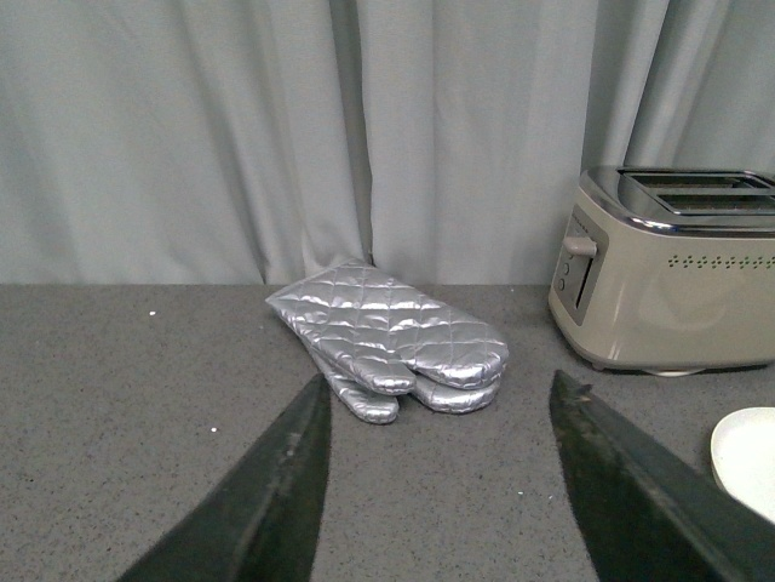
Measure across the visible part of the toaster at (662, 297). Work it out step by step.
Real span ~ 23.6 cm
Endpoints: (660, 374), (667, 169)
Span in pixels = sqrt((667 - 660)**2 + (374 - 169)**2) = 205 px
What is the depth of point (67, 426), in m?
0.453
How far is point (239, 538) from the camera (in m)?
0.060
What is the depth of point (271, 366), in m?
0.534
